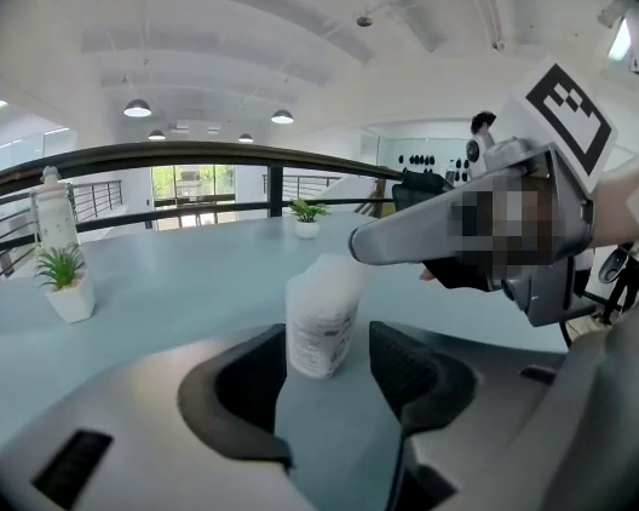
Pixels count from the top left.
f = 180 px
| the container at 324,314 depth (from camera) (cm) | 11 |
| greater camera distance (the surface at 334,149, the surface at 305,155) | surface at 334,149 |
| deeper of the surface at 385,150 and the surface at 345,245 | surface at 385,150 |
